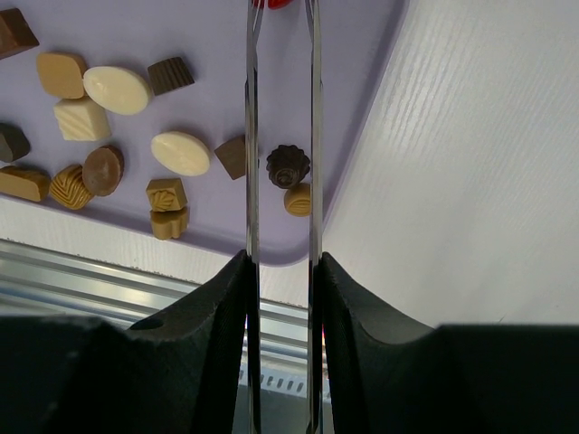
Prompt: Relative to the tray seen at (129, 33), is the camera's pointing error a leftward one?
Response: no

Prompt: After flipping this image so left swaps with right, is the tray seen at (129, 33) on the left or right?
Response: right

